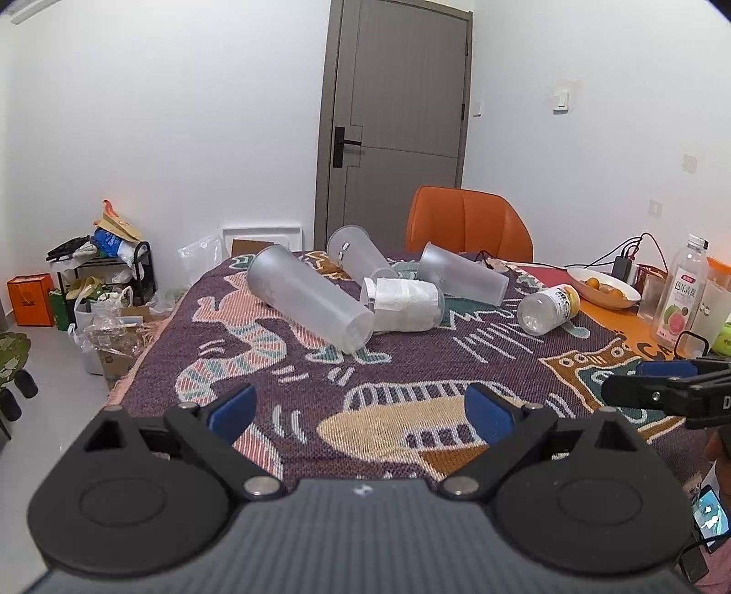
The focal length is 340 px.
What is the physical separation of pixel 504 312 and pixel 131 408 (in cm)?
51.5

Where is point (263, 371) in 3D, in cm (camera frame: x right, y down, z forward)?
(-10.0, 6.7, 33.1)

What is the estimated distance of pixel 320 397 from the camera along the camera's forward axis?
1.010 ft

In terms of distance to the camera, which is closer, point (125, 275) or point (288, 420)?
point (288, 420)

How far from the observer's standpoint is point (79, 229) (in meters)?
1.470

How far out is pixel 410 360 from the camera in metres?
0.377

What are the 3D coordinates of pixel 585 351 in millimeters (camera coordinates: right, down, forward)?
(320, 67, 410)

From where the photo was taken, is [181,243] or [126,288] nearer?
[126,288]

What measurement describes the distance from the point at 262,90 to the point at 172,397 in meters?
1.744

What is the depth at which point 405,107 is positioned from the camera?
166.7 cm

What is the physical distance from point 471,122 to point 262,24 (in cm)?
132.2

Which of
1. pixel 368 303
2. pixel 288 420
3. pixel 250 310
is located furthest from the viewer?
pixel 250 310

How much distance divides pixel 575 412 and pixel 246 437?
1.054 ft

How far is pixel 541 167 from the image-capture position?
4.003 ft

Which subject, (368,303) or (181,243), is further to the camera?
(181,243)

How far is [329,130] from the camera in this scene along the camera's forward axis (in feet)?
5.380

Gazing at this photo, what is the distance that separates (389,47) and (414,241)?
4.518 feet

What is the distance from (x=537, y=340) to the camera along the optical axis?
0.429m

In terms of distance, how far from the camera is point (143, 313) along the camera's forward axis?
120.0 centimetres

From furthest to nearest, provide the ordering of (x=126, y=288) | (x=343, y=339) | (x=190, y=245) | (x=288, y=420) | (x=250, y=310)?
(x=190, y=245) > (x=126, y=288) > (x=250, y=310) > (x=343, y=339) > (x=288, y=420)

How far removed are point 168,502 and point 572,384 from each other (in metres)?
0.408

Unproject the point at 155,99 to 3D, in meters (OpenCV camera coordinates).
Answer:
(-1.119, -1.114, 1.330)

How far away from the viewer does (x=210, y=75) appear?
1.365m
